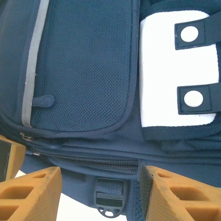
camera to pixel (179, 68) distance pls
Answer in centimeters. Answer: 15.6 cm
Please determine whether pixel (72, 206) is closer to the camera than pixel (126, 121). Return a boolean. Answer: false
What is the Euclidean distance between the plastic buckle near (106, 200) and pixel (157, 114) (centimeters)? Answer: 9.4 cm
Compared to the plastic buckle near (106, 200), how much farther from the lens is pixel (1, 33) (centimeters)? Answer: 4.2 cm
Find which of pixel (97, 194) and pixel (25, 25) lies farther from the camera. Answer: pixel (25, 25)
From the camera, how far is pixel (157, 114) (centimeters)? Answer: 15.5 cm
